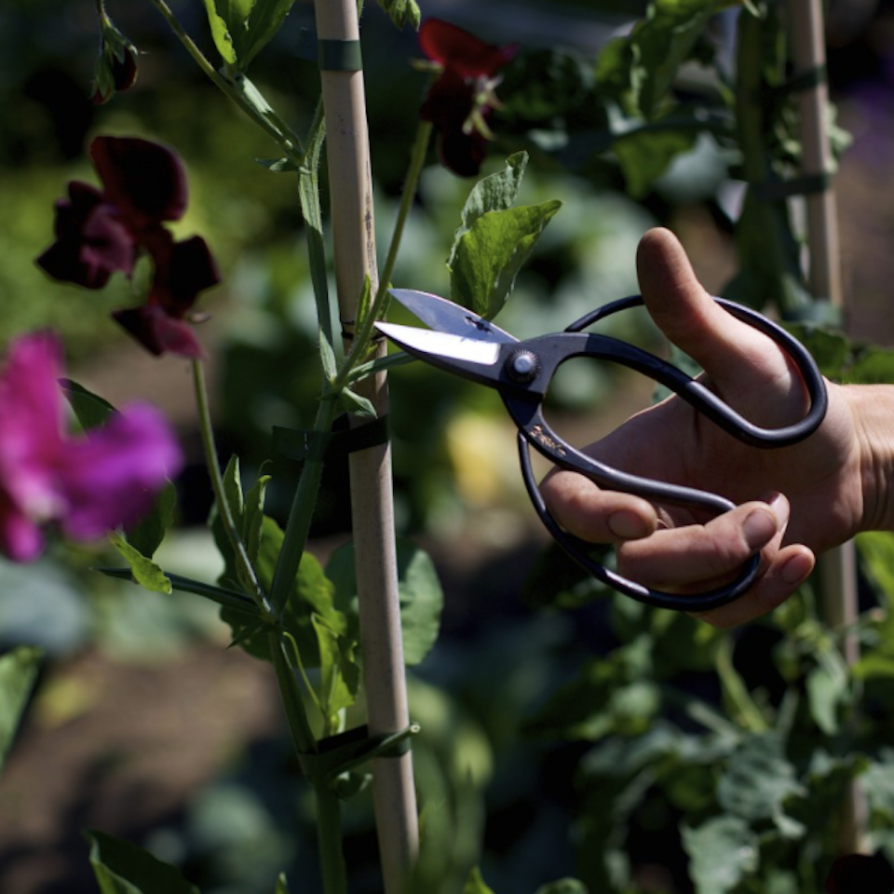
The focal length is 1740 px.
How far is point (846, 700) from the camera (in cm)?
87.1
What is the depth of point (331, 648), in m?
0.658
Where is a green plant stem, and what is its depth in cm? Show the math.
Pixel: (391, 256)
Edge pixels: (343, 386), (430, 124)
Size in pixels = √((430 - 343)² + (386 - 124)²) = 276 px
Actual size ≈ 9.5 cm
Distance = focal length · actual size / size in pixels = 1740 · 9.5 / 276 = 59.9 cm
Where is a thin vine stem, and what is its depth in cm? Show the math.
Pixel: (222, 494)
Edge pixels: (192, 361), (268, 616)
Size in pixels = √((268 - 192)² + (616 - 361)²) = 266 px
Actual size ≈ 9.2 cm
Distance = focal length · actual size / size in pixels = 1740 · 9.2 / 266 = 60.2 cm
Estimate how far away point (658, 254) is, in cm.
62.7
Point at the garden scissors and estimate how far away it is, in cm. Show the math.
Pixel: (529, 389)
Edge pixels: (391, 292), (756, 557)
Size in pixels = √((756 - 391)² + (557 - 292)²) = 451 px
Actual size ≈ 16.7 cm
Distance = focal length · actual size / size in pixels = 1740 · 16.7 / 451 = 64.4 cm
